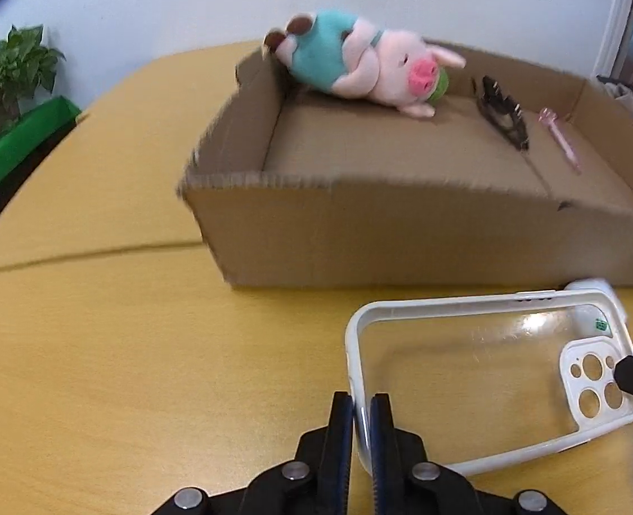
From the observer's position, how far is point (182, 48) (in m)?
0.78

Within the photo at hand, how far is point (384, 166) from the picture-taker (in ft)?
0.91

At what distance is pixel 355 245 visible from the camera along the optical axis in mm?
164

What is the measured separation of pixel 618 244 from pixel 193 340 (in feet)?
0.85

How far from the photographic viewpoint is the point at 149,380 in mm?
164

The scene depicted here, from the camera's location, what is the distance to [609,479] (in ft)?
0.34

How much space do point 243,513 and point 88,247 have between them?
26.0cm

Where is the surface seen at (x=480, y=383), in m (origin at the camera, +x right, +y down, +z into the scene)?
(0.083, 0.063, 0.153)

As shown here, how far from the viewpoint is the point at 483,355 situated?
0.16 metres

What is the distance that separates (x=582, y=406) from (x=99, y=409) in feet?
0.85

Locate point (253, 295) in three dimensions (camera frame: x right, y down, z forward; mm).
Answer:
(-37, 21, 199)

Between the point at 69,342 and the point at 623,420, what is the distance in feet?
1.05

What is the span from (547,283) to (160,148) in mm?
382

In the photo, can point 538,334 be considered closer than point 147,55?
Yes

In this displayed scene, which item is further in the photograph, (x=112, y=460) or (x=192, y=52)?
(x=192, y=52)

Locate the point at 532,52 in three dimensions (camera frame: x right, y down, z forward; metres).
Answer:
(0.580, -0.627, 0.723)

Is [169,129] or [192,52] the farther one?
[192,52]

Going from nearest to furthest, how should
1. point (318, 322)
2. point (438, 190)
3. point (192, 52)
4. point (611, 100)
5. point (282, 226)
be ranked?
point (438, 190)
point (282, 226)
point (318, 322)
point (611, 100)
point (192, 52)

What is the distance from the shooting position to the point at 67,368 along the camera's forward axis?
169 millimetres

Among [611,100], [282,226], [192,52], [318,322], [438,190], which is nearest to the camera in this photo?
[438,190]

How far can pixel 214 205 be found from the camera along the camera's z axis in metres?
0.14

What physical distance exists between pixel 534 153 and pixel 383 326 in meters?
0.29

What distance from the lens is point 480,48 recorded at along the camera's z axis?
0.75 m
